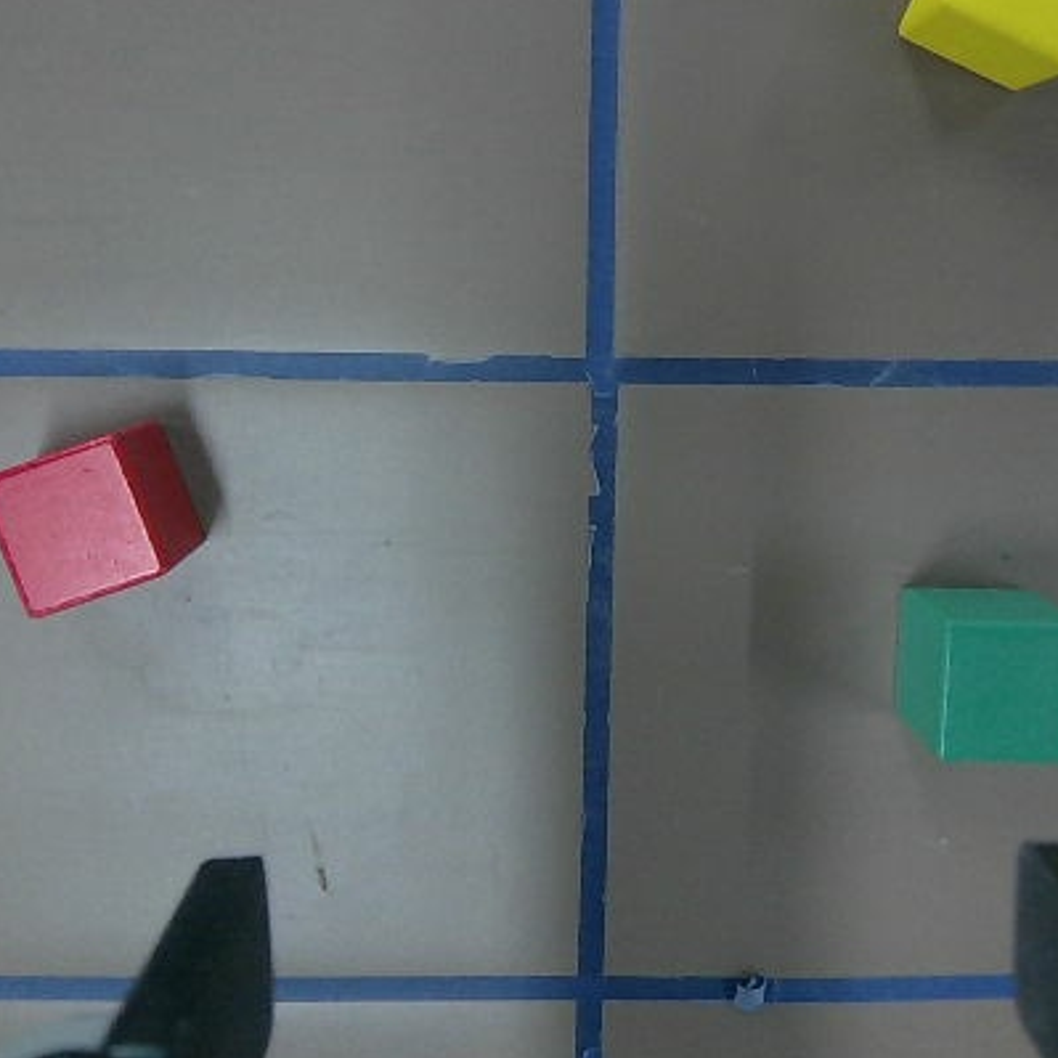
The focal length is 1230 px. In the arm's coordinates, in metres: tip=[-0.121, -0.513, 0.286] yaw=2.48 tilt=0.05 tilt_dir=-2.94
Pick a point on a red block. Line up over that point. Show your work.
Red block: pixel (96, 518)
Going straight down, the gripper lands at: (550, 534)
Gap right in the picture ≈ -0.150 m
Gap up in the picture ≈ 0.016 m
Picture right, in the arm's axes = (cos(yaw), sin(yaw)) = (cos(2.48), sin(2.48)) = (-0.789, 0.614)
Picture up, in the arm's axes = (-sin(yaw), cos(yaw)) = (-0.614, -0.789)
Move = gap right · picture right + gap up · picture up = -0.150 · (-0.789, 0.614) + 0.016 · (-0.614, -0.789) = (0.109, -0.105) m
New position = tip + move = (-0.121, -0.513) + (0.109, -0.105) = (-0.012, -0.618) m
Distance to move = √(0.109² + (-0.105)²) = 0.151 m
Already lined up (within 0.02 m)? 0.151 ≥ 0.02, so no
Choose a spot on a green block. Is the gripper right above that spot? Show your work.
Green block: pixel (987, 658)
Going straight down, the gripper lands at: (550, 534)
Gap right in the picture ≈ 0.144 m
Gap up in the picture ≈ -0.039 m
Picture right, in the arm's axes = (cos(yaw), sin(yaw)) = (cos(2.48), sin(2.48)) = (-0.789, 0.614)
Picture up, in the arm's axes = (-sin(yaw), cos(yaw)) = (-0.614, -0.789)
Move = gap right · picture right + gap up · picture up = 0.144 · (-0.789, 0.614) + (-0.039) · (-0.614, -0.789) = (-0.090, 0.119) m
New position = tip + move = (-0.121, -0.513) + (-0.090, 0.119) = (-0.211, -0.394) m
Distance to move = √((-0.090)² + 0.119²) = 0.149 m
Lined up (within 0.02 m)? 0.149 ≥ 0.02, so no
